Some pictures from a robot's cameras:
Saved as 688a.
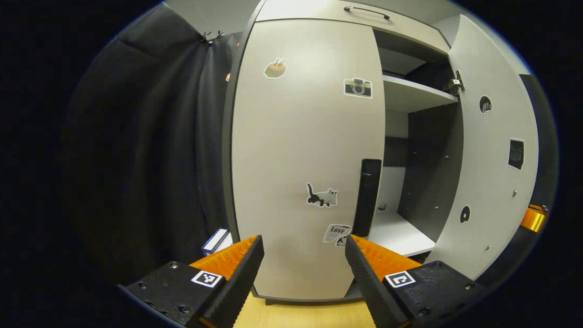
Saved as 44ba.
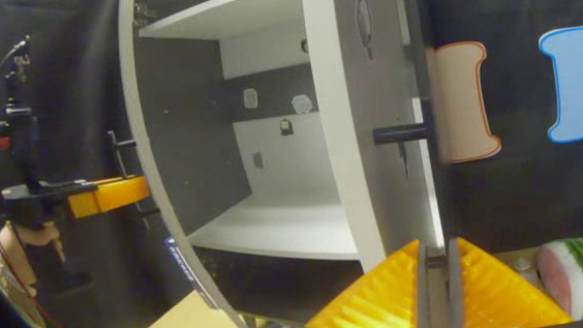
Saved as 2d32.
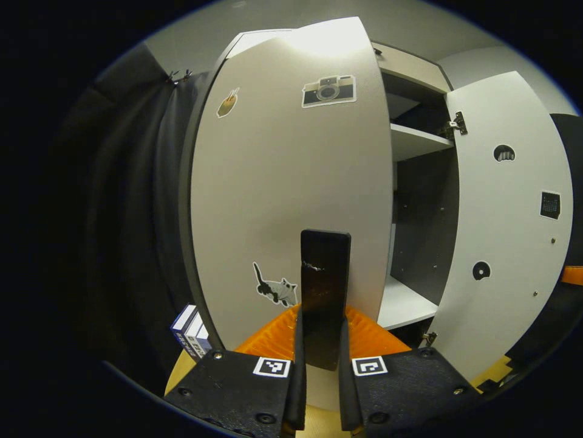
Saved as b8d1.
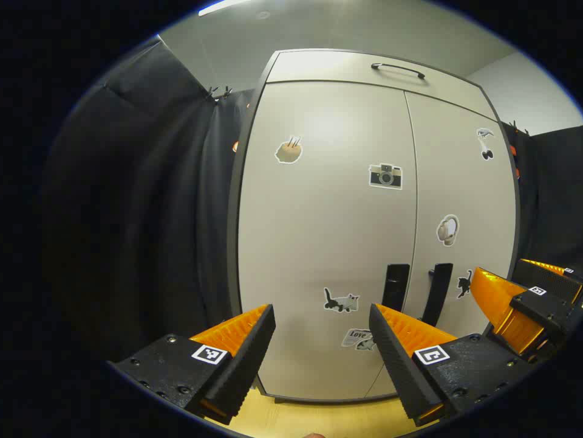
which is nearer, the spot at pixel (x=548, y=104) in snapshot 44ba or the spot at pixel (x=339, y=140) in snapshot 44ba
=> the spot at pixel (x=339, y=140) in snapshot 44ba
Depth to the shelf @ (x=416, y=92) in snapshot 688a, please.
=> around 10.6 inches
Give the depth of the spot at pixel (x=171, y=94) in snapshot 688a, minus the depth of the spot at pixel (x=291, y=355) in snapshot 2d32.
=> 17.0 inches
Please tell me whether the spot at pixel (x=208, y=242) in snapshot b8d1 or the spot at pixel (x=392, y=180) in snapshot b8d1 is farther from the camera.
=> the spot at pixel (x=208, y=242) in snapshot b8d1
